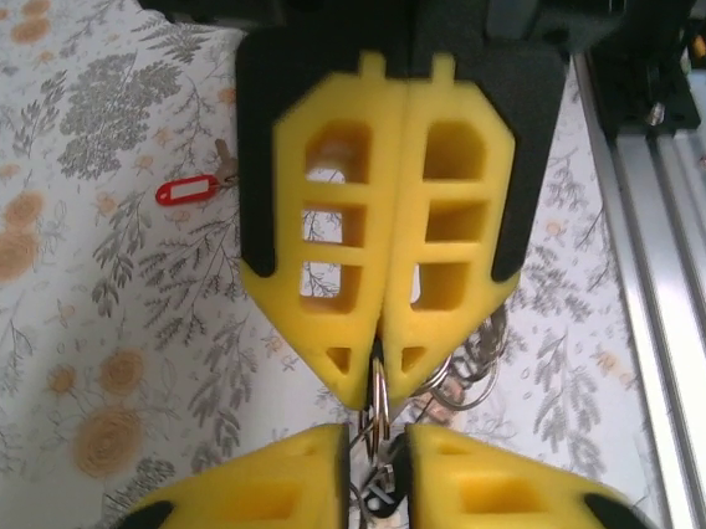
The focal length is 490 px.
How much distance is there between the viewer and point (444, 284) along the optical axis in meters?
0.095

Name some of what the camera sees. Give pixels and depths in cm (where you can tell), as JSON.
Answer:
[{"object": "table", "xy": [91, 380], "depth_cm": 30.7}, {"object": "keyring", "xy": [463, 374]}, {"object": "metal rail", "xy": [675, 281], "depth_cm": 30.4}, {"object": "key", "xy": [187, 193], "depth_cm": 37.4}]

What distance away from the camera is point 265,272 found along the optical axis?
83mm

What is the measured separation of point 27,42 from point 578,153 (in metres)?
0.532

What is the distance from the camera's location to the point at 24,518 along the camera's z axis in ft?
0.885

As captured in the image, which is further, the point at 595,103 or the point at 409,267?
the point at 595,103

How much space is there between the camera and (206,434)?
28.3 cm

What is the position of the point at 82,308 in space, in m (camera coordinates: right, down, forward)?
(-0.184, 0.030, 0.333)

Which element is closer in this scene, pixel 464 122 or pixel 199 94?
pixel 464 122

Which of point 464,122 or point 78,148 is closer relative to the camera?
point 464,122

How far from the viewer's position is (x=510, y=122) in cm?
7.8

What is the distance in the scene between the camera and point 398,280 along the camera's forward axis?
85 millimetres

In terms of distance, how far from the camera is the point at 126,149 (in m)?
0.405

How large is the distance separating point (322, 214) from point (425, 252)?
0.896 ft

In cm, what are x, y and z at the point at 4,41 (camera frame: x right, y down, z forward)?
(-35.1, -22.5, 49.8)

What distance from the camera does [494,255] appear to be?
0.087 m

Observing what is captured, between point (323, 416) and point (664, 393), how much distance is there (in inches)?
7.76
